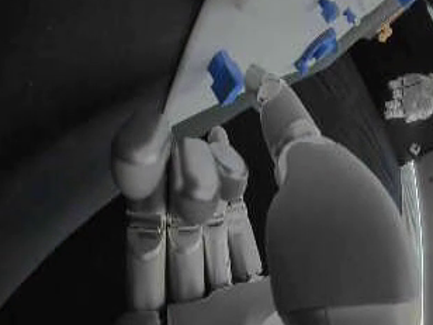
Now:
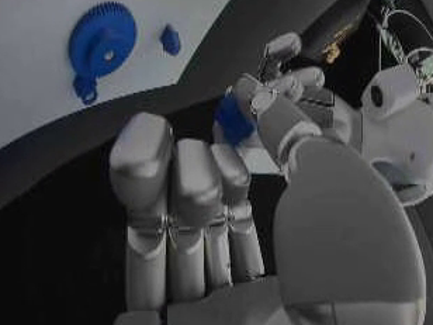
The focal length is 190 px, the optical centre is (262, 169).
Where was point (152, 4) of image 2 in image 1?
[337, 29]
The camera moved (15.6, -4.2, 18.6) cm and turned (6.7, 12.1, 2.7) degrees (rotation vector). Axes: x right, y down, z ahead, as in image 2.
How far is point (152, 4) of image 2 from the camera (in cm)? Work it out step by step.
Same point in image 1: (337, 29)
Lens distortion: too large to triangulate
Depth ~ 13.0 cm
